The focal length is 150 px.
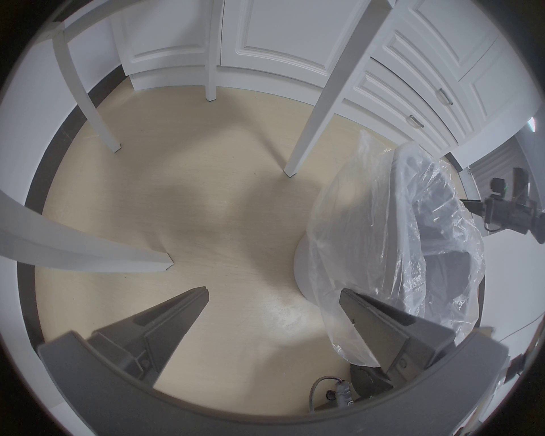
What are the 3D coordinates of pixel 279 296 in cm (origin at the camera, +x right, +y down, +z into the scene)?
(1.3, 15.1, 26.1)

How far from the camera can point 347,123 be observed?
1.622 ft

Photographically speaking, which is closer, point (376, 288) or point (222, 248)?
point (376, 288)

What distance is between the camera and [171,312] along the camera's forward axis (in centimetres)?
5.4

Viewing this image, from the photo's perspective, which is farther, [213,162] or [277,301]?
[213,162]

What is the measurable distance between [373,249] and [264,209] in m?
0.249

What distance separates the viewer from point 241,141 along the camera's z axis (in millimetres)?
350

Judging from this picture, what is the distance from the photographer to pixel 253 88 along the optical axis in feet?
1.390

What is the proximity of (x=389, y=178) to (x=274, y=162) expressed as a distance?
0.302 meters

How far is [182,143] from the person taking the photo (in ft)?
1.027

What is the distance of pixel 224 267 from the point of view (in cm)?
25.7

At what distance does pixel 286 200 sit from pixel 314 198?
0.072 metres

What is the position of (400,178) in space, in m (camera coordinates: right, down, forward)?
(0.085, -0.026, 0.077)

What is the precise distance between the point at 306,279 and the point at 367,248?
21.5cm

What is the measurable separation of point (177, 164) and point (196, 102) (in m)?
0.258

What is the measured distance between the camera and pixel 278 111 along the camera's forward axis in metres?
0.421

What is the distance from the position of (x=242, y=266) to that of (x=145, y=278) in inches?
7.68

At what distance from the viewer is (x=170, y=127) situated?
320mm

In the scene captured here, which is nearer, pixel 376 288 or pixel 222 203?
pixel 376 288

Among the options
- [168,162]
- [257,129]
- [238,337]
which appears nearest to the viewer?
[238,337]

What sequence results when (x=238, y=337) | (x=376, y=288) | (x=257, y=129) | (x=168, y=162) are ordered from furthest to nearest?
(x=257, y=129)
(x=168, y=162)
(x=238, y=337)
(x=376, y=288)

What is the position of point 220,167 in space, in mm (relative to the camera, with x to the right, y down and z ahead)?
(-119, -115, 315)

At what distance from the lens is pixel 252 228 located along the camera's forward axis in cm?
29.1
